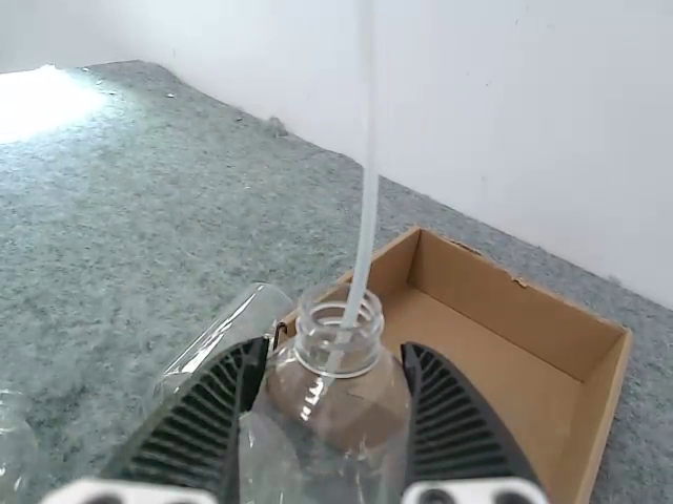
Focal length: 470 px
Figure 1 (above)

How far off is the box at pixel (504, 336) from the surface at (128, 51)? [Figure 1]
711 millimeters
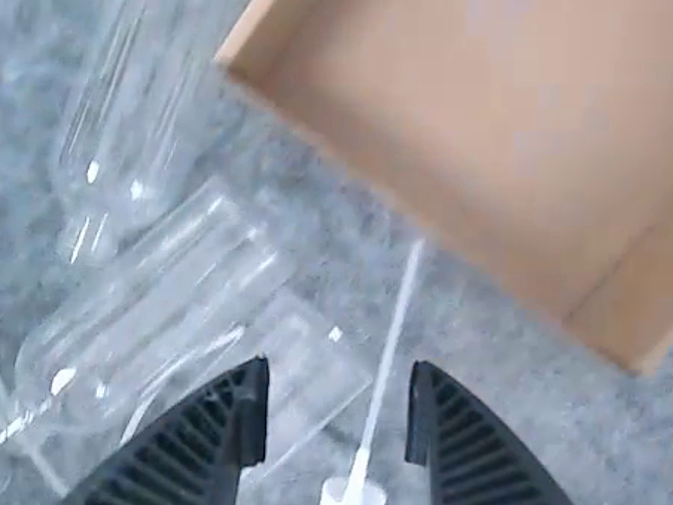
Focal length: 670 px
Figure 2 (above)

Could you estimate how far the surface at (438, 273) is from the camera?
250 millimeters
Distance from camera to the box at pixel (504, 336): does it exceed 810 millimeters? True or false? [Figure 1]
false
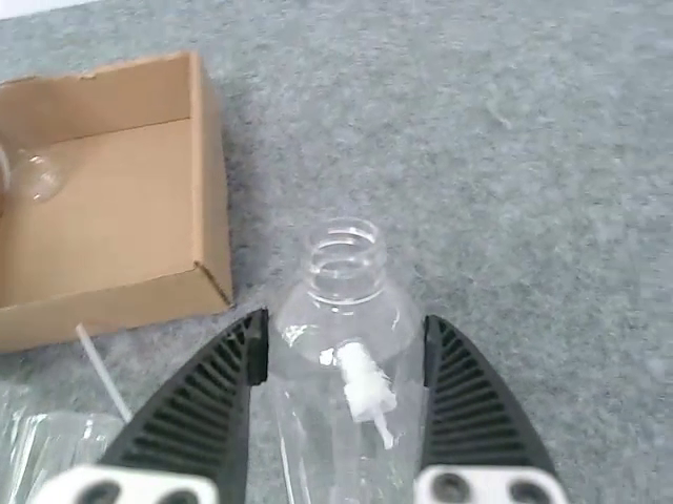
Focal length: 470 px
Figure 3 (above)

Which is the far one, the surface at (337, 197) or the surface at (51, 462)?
the surface at (337, 197)
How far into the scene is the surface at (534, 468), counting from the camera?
80 millimeters
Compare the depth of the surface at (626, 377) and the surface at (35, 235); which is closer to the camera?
the surface at (626, 377)
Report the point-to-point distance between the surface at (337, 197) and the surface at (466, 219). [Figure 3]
89 millimeters
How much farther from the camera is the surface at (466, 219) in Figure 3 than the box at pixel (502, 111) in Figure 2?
74 millimeters
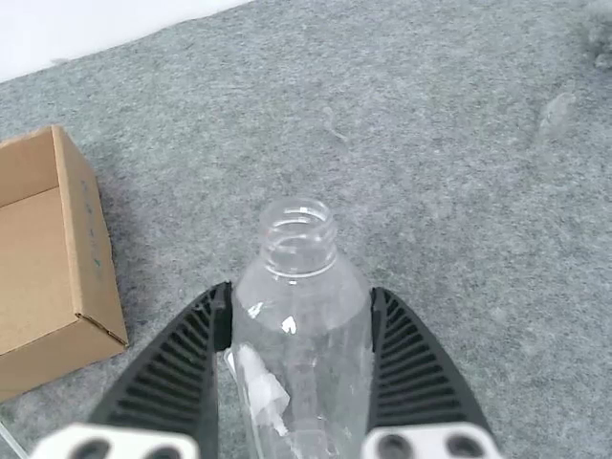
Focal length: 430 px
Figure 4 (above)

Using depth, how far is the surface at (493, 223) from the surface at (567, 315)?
82 millimeters
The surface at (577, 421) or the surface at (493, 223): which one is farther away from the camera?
the surface at (493, 223)
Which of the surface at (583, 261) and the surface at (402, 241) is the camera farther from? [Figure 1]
the surface at (583, 261)
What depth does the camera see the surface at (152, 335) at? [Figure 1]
296 millimeters
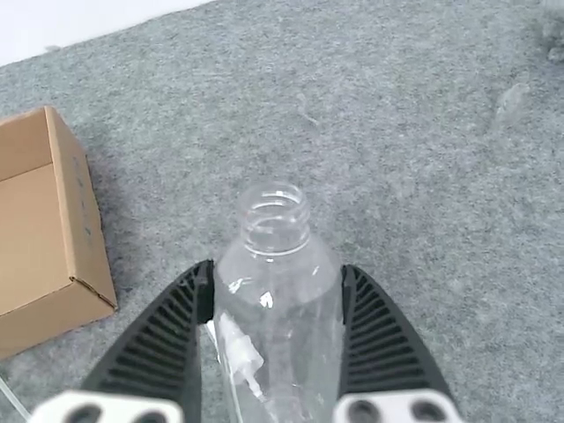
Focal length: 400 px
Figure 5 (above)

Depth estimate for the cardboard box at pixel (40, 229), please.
320 millimeters
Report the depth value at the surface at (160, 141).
383 millimeters
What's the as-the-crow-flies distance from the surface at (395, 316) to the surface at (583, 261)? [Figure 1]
236 millimeters
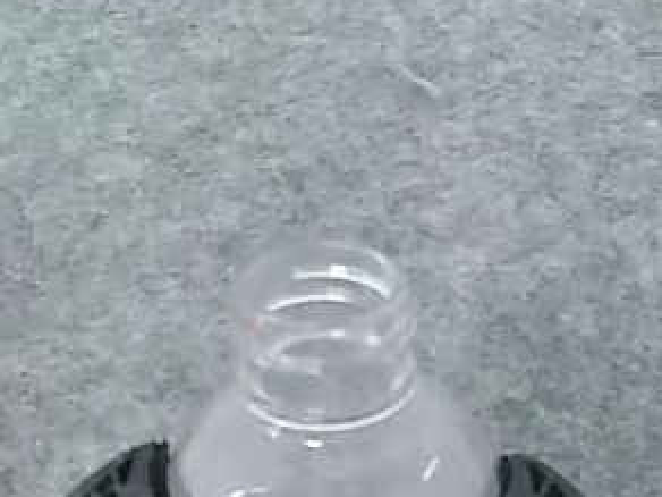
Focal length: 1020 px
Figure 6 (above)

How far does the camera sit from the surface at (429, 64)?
407 millimeters
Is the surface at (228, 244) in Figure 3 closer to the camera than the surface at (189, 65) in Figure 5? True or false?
true
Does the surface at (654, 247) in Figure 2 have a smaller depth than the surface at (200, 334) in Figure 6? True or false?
true
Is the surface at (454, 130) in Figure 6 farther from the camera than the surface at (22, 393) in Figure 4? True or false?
true
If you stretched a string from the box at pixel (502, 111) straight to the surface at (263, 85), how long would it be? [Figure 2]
86 millimeters
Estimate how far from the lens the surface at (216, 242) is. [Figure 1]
390 millimeters
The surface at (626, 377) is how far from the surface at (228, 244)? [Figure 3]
245 millimeters
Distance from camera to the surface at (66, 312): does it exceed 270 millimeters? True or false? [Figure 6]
true
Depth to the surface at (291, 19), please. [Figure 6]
428 millimeters
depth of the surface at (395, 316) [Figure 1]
350 millimeters
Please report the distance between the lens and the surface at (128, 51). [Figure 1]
744 millimeters
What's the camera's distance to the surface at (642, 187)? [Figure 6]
361 millimeters
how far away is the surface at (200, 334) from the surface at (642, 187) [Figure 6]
163 millimeters
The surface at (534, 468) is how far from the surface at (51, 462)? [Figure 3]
259 millimeters
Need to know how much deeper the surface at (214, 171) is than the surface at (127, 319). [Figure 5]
78 millimeters
